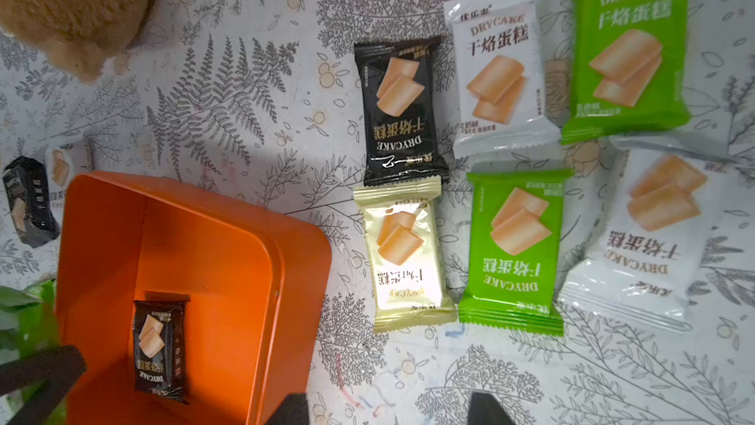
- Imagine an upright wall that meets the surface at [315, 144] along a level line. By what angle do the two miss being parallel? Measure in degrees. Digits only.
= 90
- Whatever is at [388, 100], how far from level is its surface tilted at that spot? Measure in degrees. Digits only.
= 4
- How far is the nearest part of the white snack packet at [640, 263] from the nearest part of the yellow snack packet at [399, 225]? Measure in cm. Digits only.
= 5
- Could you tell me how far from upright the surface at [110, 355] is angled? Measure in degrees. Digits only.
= 1
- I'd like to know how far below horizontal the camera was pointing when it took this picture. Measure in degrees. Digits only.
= 69
